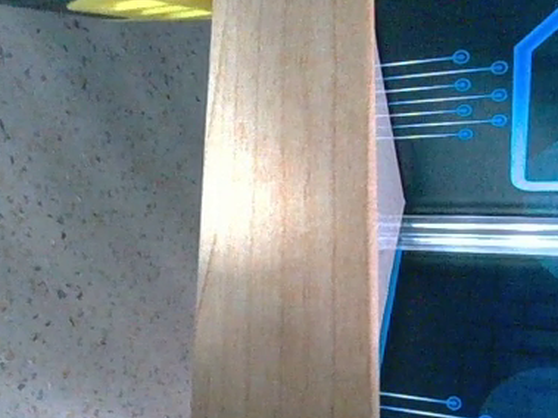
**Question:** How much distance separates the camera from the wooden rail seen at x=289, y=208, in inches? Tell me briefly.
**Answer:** From the viewpoint of this photo, the wooden rail seen at x=289, y=208 is 3.1 inches away.

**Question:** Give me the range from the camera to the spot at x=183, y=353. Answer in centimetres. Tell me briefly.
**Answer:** The estimated depth of the spot at x=183, y=353 from the camera is 28.1 centimetres.

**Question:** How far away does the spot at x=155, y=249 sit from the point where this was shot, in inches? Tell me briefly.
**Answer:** Seen from the camera, the spot at x=155, y=249 lies at a depth of 10.2 inches.

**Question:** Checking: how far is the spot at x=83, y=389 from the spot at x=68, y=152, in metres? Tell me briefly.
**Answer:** Measured in 3D, the distance from the spot at x=83, y=389 to the spot at x=68, y=152 is 0.089 metres.

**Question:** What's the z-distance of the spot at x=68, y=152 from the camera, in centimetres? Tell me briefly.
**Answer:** The spot at x=68, y=152 has a depth from the camera of 21.0 centimetres.

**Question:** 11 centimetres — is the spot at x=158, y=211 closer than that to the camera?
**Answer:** no

